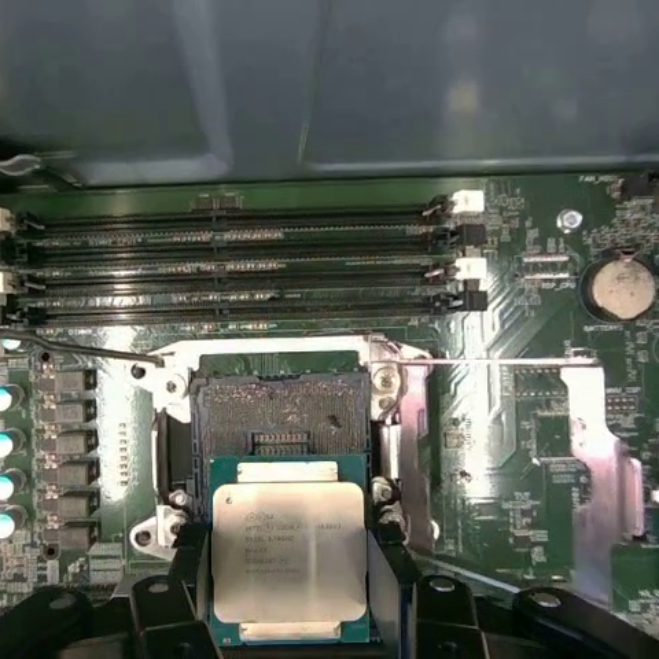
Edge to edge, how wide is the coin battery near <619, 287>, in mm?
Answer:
23 mm.
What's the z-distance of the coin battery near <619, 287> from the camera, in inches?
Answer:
6.9 in.
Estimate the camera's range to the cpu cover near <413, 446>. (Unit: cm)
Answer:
17.2 cm.
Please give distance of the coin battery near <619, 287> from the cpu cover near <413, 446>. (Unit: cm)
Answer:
8.5 cm.
